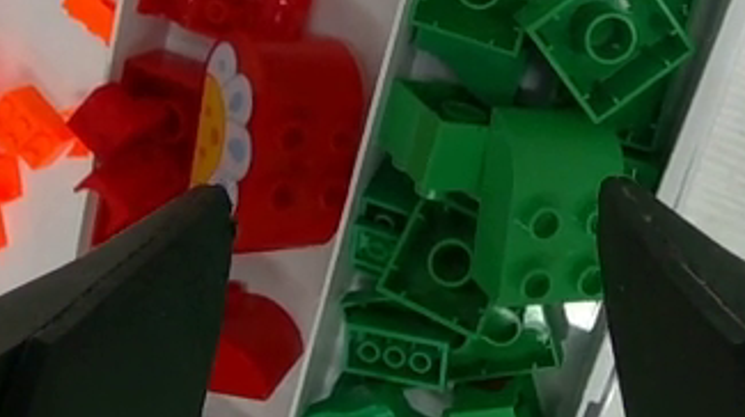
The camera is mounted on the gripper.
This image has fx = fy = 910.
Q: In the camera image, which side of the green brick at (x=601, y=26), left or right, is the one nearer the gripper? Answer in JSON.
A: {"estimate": "left"}
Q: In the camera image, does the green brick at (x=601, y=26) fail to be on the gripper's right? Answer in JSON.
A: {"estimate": "no"}
